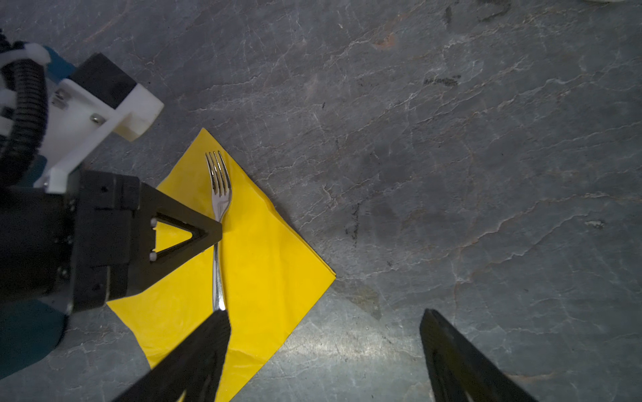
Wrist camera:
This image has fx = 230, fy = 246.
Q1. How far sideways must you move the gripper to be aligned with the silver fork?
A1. left 4.0 inches

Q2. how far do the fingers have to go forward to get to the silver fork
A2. 5.8 inches

